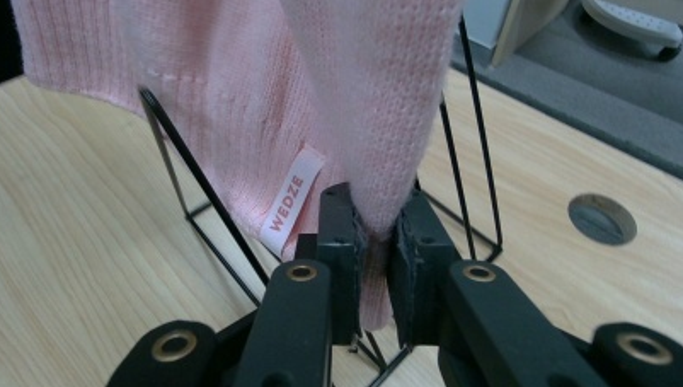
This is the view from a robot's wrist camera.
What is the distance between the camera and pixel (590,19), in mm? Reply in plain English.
The distance from the camera to pixel (590,19) is 1569 millimetres.
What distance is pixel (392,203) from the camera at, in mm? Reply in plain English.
Seen from the camera, pixel (392,203) lies at a depth of 88 millimetres.
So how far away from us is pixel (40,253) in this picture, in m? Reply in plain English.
The distance between the lens and pixel (40,253) is 0.283 metres.
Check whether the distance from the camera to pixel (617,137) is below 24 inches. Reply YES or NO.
NO
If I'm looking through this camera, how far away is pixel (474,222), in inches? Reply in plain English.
In this image, the depth of pixel (474,222) is roughly 11.6 inches.
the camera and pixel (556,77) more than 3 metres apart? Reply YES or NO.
NO
